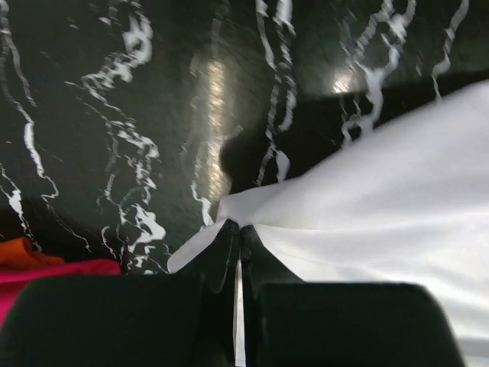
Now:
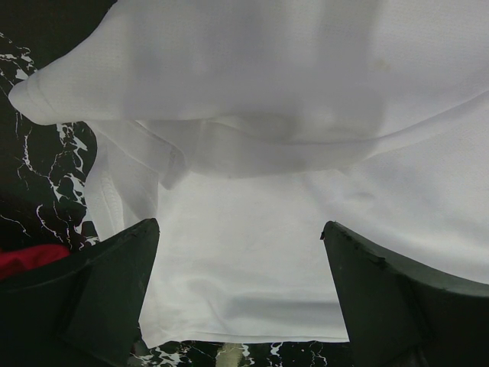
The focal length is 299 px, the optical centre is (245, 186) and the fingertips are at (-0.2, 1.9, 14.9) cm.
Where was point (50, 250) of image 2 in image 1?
[106, 263]
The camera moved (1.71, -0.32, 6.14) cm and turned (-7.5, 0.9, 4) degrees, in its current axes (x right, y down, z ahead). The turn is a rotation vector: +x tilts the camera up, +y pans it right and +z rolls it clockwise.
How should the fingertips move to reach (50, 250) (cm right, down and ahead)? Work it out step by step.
Match in image 1: (106, 263)
Lens distortion: small
Corrected for the turn = (106, 263) rotated by (7.5, -0.9, -4) degrees = (108, 232)
Parallax in x = 108 − 50 = 58 px
Pixels from centre = 108 − 245 = -137 px
Depth = (focal length × move right − pixels from centre × move ahead) ÷ parallax = (299 × 1.71 − (-137) × 6.14) ÷ 58 = (511.29 − (-841.18)) ÷ 58 = 1352.47 ÷ 58 = 23.3 cm
Right of the camera ≈ -15.4 cm
Down from the camera ≈ 5.1 cm
Offset = (right, down, depth) − fingertips = (-15.4, 5.1, 23.3) − (-0.2, 1.9, 14.9) = (-15.2, 3.2, 8.4) cm
Would closing now pinch that exact spot? no
